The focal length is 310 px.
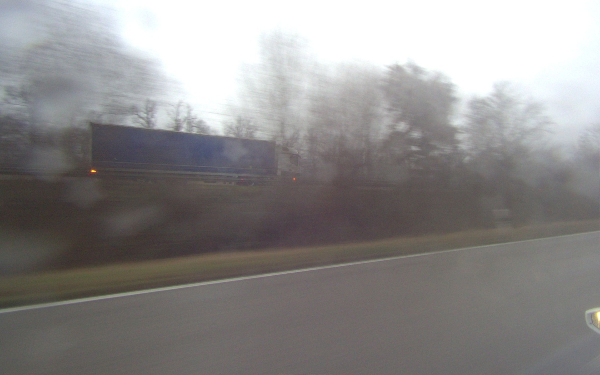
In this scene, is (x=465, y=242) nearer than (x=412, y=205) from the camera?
Yes

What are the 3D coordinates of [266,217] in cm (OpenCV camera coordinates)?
(-120, 91, 1029)

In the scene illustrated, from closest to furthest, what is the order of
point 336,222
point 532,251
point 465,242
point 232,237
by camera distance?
point 532,251 → point 465,242 → point 232,237 → point 336,222

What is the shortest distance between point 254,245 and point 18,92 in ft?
28.3

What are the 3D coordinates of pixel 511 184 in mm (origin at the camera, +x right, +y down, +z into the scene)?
(13160, -331, 19334)

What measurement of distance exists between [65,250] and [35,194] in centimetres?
151

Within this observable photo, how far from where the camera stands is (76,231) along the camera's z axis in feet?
25.6

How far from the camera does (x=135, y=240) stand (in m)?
8.47

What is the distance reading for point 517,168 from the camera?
2190 cm

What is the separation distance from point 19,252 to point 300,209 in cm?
765

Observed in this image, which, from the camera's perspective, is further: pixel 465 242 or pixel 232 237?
pixel 232 237

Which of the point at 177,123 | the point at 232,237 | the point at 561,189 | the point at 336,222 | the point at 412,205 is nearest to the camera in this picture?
the point at 232,237

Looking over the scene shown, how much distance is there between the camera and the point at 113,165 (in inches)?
325

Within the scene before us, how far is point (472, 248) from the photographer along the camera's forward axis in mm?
8182

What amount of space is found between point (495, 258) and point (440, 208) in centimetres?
920

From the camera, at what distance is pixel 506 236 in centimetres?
999

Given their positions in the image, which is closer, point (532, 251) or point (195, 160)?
point (532, 251)

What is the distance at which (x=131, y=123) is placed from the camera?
9.44m

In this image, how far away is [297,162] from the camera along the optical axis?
11.6m

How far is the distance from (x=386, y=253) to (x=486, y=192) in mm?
15857

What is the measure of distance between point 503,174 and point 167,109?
20.8 meters

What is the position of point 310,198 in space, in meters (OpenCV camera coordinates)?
(0.33, 0.33, 11.73)

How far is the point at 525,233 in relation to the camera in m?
10.8
